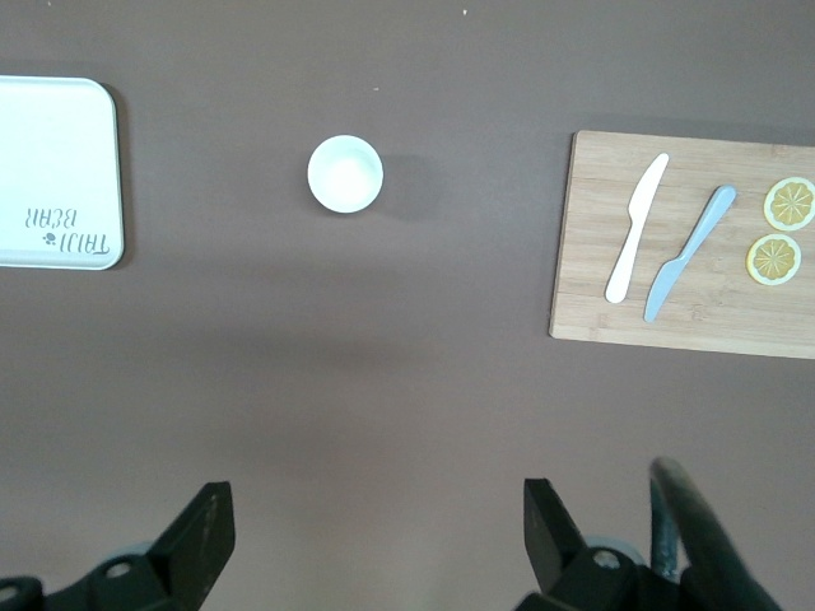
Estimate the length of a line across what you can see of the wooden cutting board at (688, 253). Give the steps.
Physical size ≈ 23.7 cm
Edge pixels: (682, 347), (697, 139)
Apparent size = √((697 − 682)² + (347 − 139)²) = 209 px
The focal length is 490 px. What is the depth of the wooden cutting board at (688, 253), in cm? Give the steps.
Distance from the camera = focal length × physical size ÷ apparent size = 490 × 23.7 ÷ 209 = 55.6 cm
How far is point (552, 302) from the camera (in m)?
0.59
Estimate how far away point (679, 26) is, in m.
0.53
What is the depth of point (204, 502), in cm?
13.3
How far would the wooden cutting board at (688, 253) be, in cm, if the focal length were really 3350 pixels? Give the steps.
Distance from the camera = focal length × physical size ÷ apparent size = 3350 × 23.7 ÷ 209 = 379.9 cm
